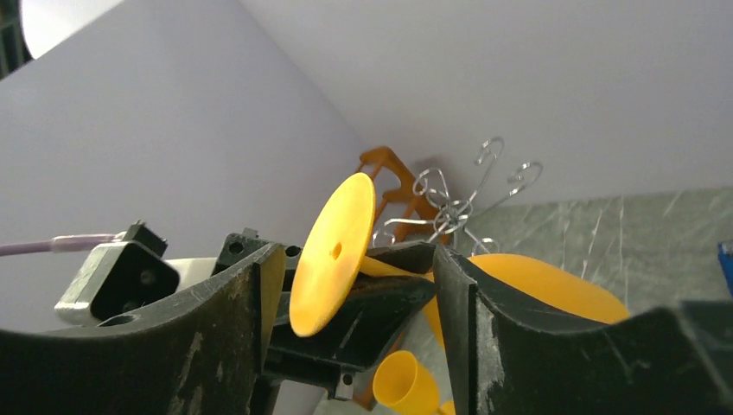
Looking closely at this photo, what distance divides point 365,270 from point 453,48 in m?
0.62

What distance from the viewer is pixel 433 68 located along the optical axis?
0.74 metres

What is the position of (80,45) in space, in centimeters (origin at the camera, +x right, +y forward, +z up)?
(-54.0, 68.4, 29.6)

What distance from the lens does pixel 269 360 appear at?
203 millimetres

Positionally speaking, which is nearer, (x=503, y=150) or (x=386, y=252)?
(x=386, y=252)

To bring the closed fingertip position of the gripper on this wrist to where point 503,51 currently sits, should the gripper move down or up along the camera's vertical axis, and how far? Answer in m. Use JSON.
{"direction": "up", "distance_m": 0.282}

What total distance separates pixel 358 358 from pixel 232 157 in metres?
0.73

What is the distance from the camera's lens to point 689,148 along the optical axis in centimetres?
59.6

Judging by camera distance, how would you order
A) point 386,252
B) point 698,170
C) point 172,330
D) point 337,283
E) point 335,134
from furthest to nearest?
1. point 335,134
2. point 698,170
3. point 386,252
4. point 337,283
5. point 172,330

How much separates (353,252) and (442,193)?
900mm

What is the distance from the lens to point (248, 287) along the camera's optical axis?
0.342 ft

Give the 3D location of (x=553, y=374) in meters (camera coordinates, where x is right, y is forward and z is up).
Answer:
(0.026, 0.053, -0.024)

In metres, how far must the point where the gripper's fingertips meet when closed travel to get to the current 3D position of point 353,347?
0.08

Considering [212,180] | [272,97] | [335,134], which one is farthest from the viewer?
[335,134]

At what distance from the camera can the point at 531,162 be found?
0.79 metres

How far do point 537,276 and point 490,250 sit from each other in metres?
0.70

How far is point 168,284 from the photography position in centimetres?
20.8

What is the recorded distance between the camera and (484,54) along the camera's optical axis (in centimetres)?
66.0

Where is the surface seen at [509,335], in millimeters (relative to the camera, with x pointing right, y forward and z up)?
(23, 64, -22)

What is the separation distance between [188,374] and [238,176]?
2.696ft

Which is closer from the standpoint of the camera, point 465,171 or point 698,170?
point 698,170

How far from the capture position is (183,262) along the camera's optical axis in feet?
0.72

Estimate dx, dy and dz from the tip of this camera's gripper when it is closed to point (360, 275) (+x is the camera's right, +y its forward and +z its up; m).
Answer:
(0.000, 0.027, -0.014)

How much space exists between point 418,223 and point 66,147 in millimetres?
772

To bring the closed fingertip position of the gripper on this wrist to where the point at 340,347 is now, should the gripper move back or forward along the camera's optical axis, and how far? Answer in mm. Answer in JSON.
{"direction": "forward", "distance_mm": 50}

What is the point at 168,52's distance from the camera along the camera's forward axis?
77.1cm

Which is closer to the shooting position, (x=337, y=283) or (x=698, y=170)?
(x=337, y=283)
